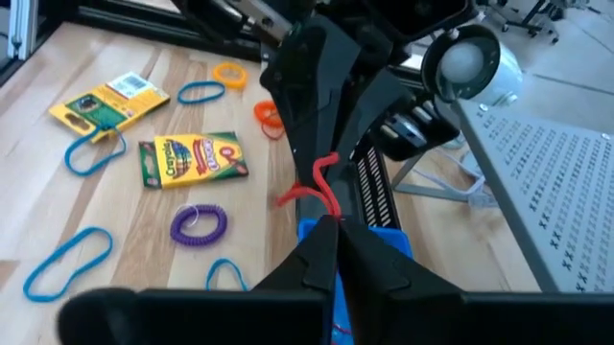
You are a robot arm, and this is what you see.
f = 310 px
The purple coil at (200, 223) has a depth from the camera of 12.9in.
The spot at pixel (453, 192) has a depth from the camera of 18.3in.
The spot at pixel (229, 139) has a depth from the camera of 15.7in.
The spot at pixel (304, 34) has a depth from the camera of 6.1in.
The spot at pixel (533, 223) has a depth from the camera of 9.2in.
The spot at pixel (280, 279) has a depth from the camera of 2.5in.
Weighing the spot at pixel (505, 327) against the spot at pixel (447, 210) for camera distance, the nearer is the spot at pixel (505, 327).
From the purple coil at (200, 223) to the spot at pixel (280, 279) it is 11.3in.
